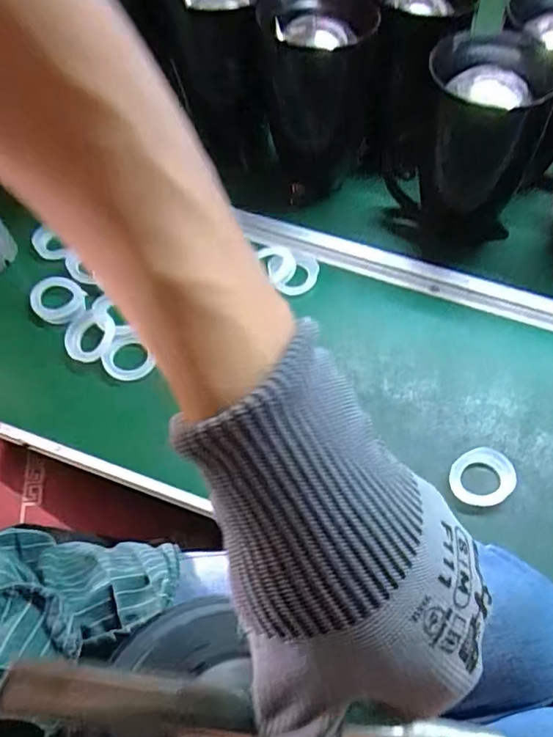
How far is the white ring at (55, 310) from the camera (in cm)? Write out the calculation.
Edges: (29, 300), (85, 300)
Actual span ≈ 6.3 cm
Span in pixels = 85 - 29 = 56 px
Focal length ≈ 550 px
Distance from the camera = focal length × actual span / span in pixels = 550 × 6.3 / 56 = 61.9 cm
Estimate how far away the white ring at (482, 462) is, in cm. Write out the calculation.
Edges: (448, 477), (517, 478)
Actual span ≈ 6.6 cm
Span in pixels = √((517 - 448)² + (478 - 477)²) = 69 px
Distance from the camera = focal length × actual span / span in pixels = 550 × 6.6 / 69 = 52.6 cm
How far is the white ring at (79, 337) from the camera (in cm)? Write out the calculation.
Edges: (106, 312), (72, 360)
Actual span ≈ 6.2 cm
Span in pixels = √((106 - 72)² + (360 - 312)²) = 59 px
Distance from the camera = focal length × actual span / span in pixels = 550 × 6.2 / 59 = 57.8 cm
